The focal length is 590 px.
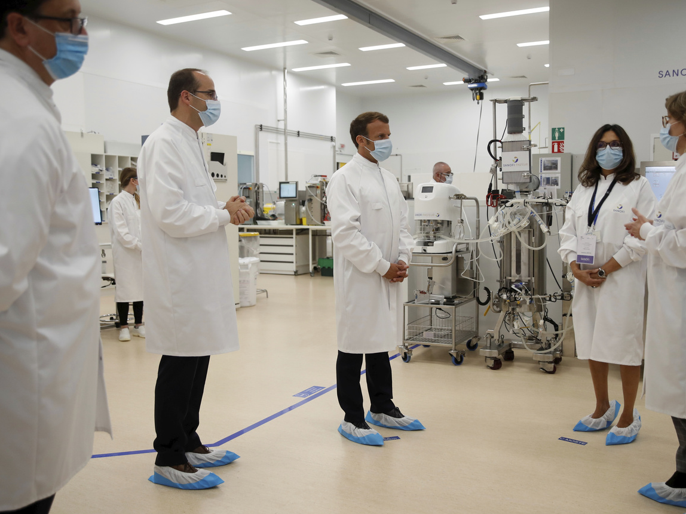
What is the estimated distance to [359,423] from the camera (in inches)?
115

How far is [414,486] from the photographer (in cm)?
242

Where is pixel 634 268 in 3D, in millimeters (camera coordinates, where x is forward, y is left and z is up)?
(2830, -1429, -59)

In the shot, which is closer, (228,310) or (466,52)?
(228,310)

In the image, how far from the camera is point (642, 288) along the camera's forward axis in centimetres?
284

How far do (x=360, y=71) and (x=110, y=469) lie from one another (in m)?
10.6

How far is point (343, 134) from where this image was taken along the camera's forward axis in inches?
574

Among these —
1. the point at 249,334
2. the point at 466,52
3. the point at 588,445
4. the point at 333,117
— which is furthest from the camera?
the point at 333,117

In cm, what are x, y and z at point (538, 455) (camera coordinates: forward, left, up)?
(270, -91, -92)

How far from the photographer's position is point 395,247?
302 cm

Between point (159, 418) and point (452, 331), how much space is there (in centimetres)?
249

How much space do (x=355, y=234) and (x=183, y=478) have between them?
129 cm

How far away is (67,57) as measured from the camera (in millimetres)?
1294

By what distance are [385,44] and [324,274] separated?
4021 mm

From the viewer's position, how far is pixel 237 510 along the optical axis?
7.43 feet

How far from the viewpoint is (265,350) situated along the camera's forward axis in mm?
4873

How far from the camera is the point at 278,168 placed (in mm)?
12276

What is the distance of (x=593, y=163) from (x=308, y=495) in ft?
6.99

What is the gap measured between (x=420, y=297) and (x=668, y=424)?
2.13 meters

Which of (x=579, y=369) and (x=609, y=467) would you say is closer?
(x=609, y=467)

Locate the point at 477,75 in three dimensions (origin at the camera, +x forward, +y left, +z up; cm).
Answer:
(1166, -270, 364)

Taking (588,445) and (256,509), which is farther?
(588,445)

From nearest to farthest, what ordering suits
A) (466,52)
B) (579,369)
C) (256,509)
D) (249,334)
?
1. (256,509)
2. (579,369)
3. (249,334)
4. (466,52)
